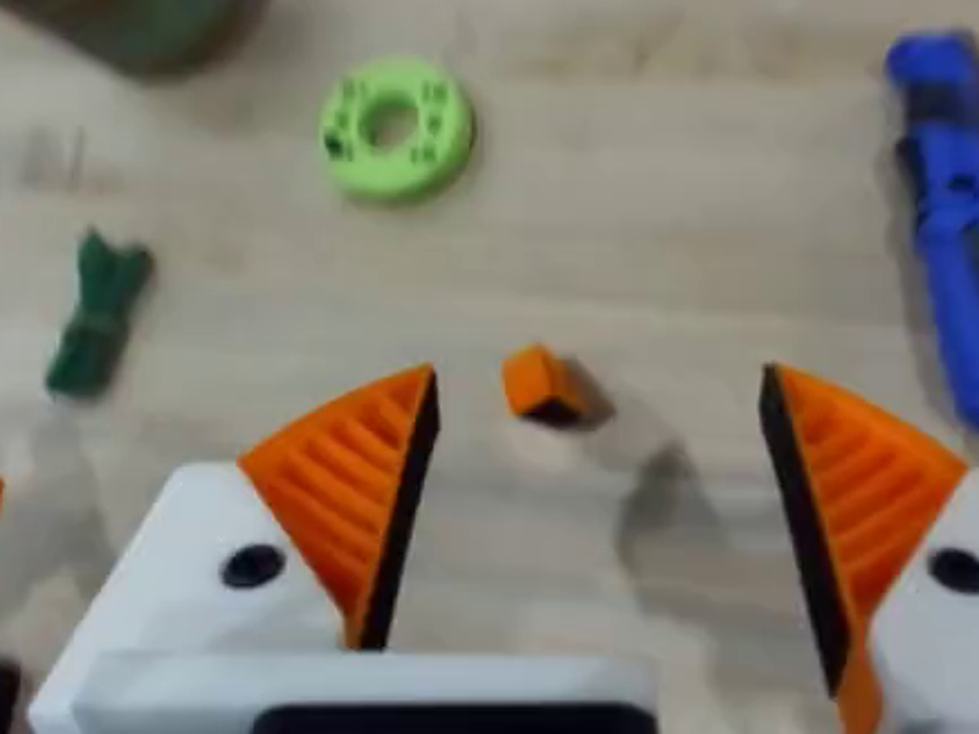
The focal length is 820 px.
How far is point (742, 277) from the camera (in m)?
0.433
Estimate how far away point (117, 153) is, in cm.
52.8
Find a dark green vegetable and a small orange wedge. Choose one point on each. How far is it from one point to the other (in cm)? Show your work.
Dark green vegetable: at (95, 310), depth ≈ 48.1 cm
Small orange wedge: at (546, 382), depth ≈ 35.9 cm
Offset in the image plane ≈ 27.3 cm
Depth offset = 48.1 - 35.9 = 12.2 cm
Straight-line distance = sqrt(offset in the image plane^2 + depth offset^2) = sqrt(27.3^2 + 12.2^2) = 29.9 cm
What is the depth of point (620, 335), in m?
0.439
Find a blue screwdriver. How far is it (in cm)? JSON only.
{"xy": [971, 261], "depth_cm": 37.3}
